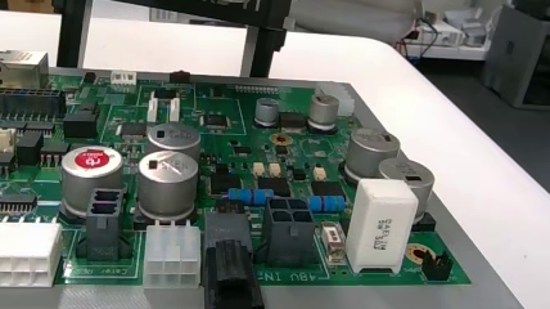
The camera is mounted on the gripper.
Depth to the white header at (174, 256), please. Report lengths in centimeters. About 12 centimeters from the camera.
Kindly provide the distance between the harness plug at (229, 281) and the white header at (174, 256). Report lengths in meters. My estimate is 0.02 meters.
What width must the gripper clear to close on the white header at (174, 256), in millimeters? Looks like 14 millimeters.
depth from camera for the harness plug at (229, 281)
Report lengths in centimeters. Roughly 11 centimeters.
